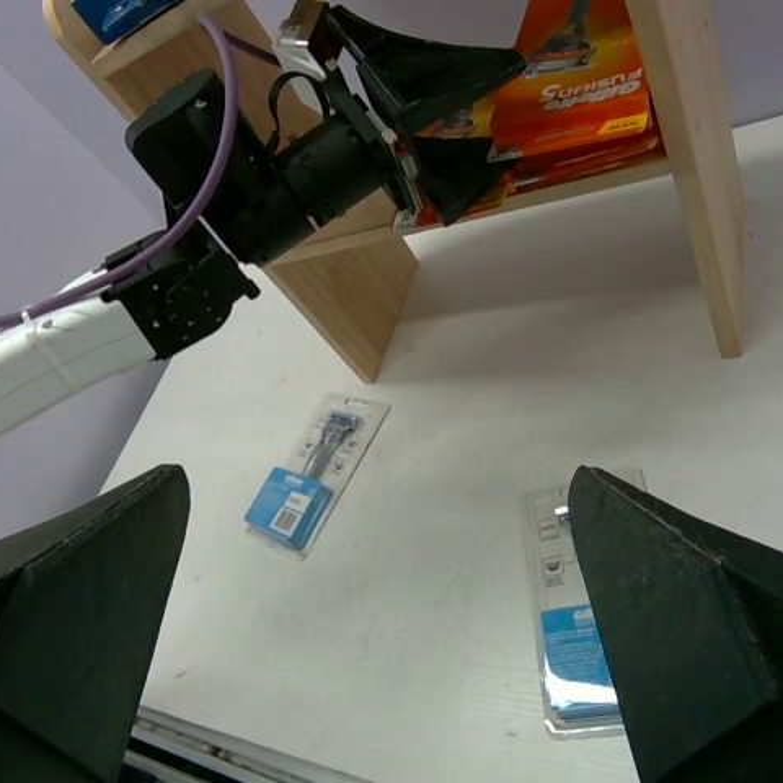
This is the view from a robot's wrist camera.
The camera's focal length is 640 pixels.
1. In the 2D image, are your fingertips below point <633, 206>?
Yes.
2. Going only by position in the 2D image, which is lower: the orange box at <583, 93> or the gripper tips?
In the 2D image, the gripper tips appear lower than the orange box at <583, 93>.
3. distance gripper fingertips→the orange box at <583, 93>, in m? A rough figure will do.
That's about 0.36 meters.
